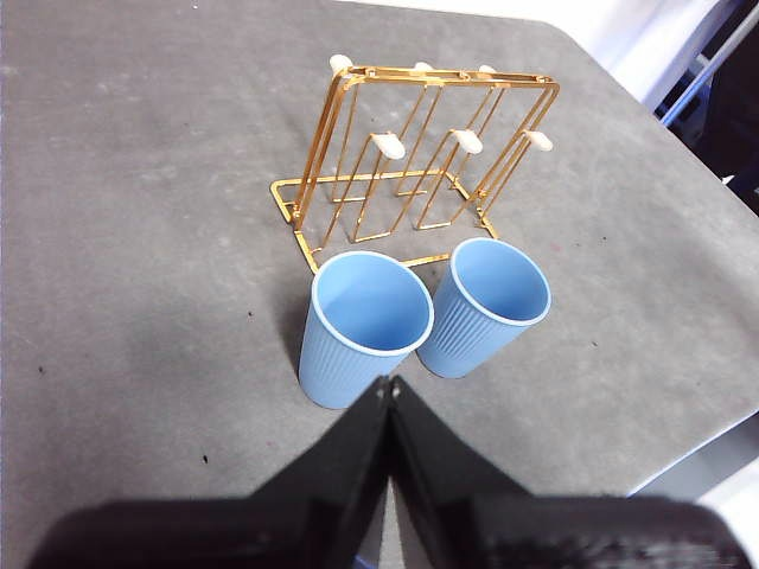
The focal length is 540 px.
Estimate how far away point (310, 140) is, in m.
0.599
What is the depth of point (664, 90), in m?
1.491
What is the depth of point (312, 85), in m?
0.665
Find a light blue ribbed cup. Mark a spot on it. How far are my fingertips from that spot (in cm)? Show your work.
Where the fingertips would meet: at (387, 393), depth ~ 13.3 cm
Light blue ribbed cup: at (493, 293), depth ~ 45.9 cm
Forward = object depth - fingertip depth = 45.9 - 13.3 = 32.6 cm
Right of the fingertips ~ 9.0 cm
Down from the fingertips ~ -2.0 cm
Distance = sqrt(forward**2 + right**2 + down**2) = sqrt(32.6**2 + 9.0**2 + (-2.0)**2) = 33.9 cm
